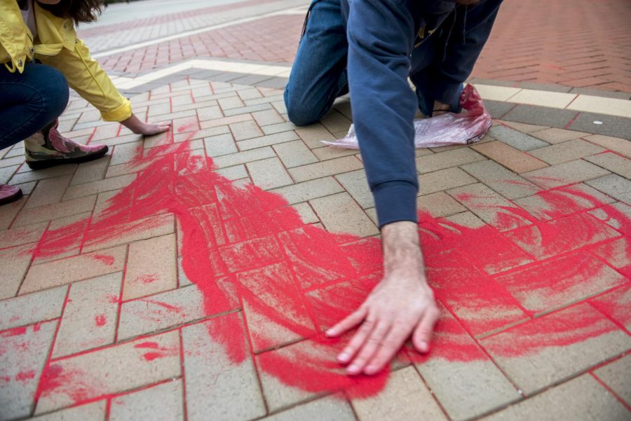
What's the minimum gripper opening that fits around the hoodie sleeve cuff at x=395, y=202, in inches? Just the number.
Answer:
3.4
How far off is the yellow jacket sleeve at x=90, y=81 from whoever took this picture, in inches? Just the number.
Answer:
61.7
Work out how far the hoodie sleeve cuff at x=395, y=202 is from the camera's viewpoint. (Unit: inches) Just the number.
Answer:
36.7
